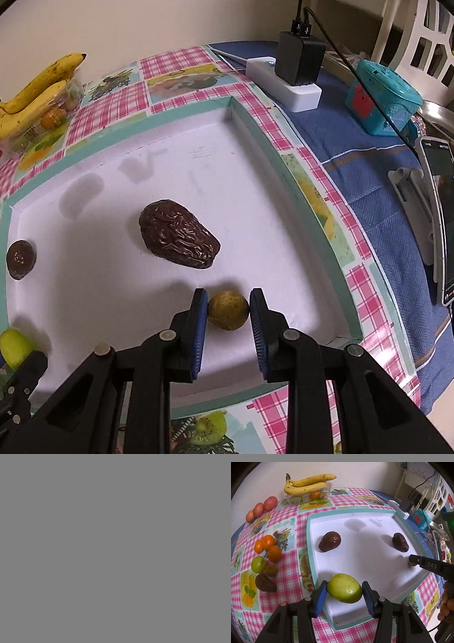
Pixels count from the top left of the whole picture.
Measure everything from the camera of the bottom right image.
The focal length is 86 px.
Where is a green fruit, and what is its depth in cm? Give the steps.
Location: (344, 588)
Opposite edges: (338, 601), (352, 576)
Size in pixels = sqrt((352 - 338)^2 + (601 - 576)^2) = 29 px
Actual size: about 3.5 cm
Depth = focal length * actual size / size in pixels = 86 * 3.5 / 29 = 10.4 cm
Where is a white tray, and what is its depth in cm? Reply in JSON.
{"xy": [370, 559], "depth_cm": 16.6}
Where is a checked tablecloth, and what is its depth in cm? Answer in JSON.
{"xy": [286, 517], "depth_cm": 20.0}
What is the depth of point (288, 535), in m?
0.179
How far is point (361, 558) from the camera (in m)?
0.165
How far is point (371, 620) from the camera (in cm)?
11.8
